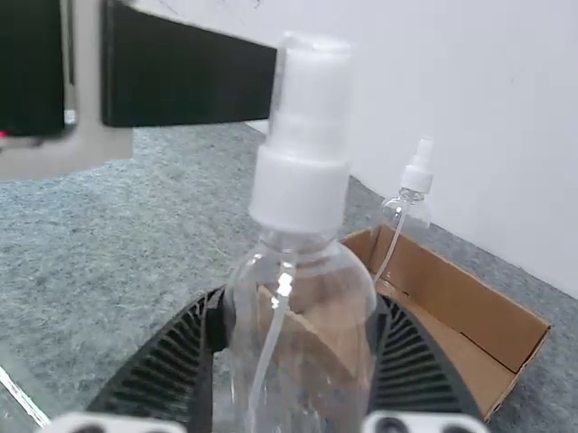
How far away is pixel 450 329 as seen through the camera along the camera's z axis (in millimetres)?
342

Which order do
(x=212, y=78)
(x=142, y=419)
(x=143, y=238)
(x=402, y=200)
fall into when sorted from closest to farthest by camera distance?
(x=142, y=419)
(x=212, y=78)
(x=402, y=200)
(x=143, y=238)

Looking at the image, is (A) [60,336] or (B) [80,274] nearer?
(A) [60,336]

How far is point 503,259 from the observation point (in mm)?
463

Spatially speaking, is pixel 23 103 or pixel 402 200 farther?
pixel 402 200

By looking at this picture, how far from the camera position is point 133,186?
0.443 m

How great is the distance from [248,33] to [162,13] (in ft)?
0.752

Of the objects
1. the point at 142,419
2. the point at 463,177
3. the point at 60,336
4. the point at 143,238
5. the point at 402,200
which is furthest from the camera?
the point at 463,177

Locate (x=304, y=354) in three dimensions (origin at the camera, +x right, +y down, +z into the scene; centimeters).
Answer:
(0.2, 3.5, 10.4)

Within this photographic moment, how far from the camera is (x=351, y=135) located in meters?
0.551

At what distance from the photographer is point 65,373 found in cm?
24.5

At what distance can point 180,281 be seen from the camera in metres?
0.331

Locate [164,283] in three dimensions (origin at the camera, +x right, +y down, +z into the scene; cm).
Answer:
(-10.6, 5.3, 32.6)

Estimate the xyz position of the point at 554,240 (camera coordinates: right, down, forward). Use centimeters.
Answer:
(26.5, 2.4, 42.2)

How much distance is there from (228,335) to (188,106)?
62mm

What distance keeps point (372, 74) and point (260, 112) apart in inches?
17.24

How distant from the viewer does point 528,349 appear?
298 millimetres

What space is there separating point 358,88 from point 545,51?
0.209 m

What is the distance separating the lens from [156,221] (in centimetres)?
39.6

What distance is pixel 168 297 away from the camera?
1.029ft

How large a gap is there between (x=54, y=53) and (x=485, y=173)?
1.482 feet

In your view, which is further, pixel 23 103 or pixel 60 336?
pixel 60 336

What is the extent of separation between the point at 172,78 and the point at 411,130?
17.41 inches
